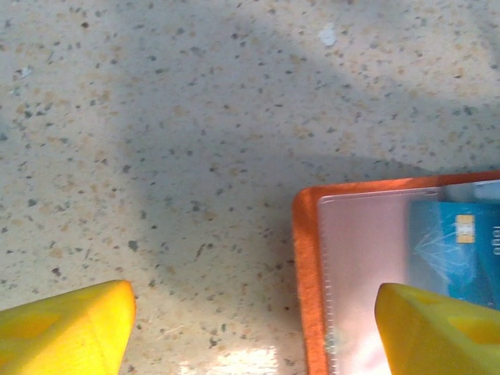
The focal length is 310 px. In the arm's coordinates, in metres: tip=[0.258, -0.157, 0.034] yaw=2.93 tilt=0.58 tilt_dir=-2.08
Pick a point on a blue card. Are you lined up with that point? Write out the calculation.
Blue card: at (457, 250)
Going straight down, the gripper lands at: (242, 280)
Offset right in the image ≈ 0.083 m
Offset up in the image ≈ 0.011 m
Image right, in the arm's axes = (cos(yaw), sin(yaw)) = (cos(2.93), sin(2.93)) = (-0.978, 0.210)
Image up, in the arm's axes = (-sin(yaw), cos(yaw)) = (-0.210, -0.978)
Move = offset right · image right + offset up · image up = 0.083 · (-0.978, 0.210) + 0.011 · (-0.210, -0.978) = (-0.083, 0.007) m
Target = tip + move = (0.258, -0.157) + (-0.083, 0.007) = (0.175, -0.150) m
Distance to move = √((-0.083)² + 0.007²) = 0.083 m
Lined up (within 0.02 m)? 0.083 ≥ 0.02, so no
